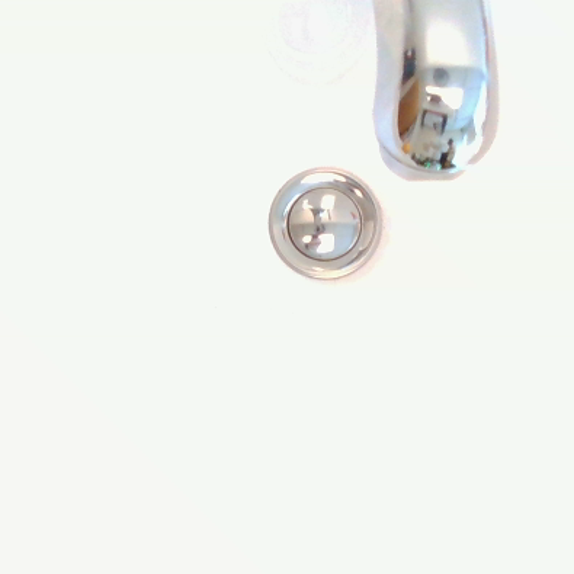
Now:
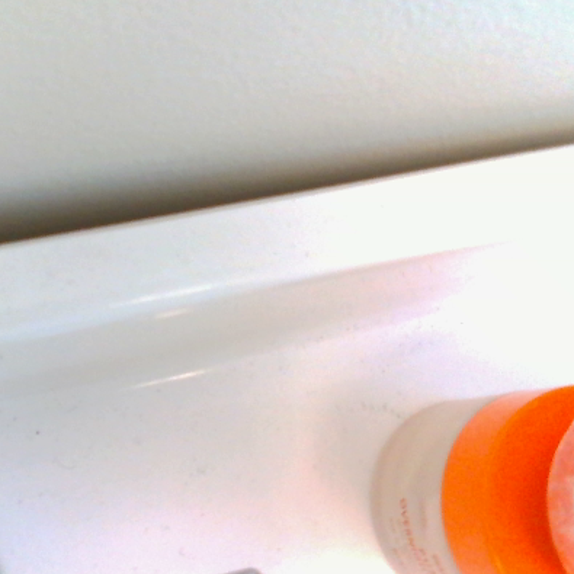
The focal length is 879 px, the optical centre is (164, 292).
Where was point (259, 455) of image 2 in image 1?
out of view
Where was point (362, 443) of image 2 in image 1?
out of view
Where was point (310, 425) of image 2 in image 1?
out of view
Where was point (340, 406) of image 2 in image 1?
out of view
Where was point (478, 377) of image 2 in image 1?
out of view
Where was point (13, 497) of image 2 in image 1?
out of view
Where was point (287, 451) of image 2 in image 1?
out of view
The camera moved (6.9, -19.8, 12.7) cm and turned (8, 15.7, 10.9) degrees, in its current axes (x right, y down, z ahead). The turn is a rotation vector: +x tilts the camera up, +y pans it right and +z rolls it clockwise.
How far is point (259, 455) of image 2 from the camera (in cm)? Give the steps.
Match in image 1: out of view, so can't triangulate
Depth by eye ≈ 23.9 cm
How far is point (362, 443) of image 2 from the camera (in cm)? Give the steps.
Match in image 1: out of view, so can't triangulate
Depth by eye ≈ 24.6 cm
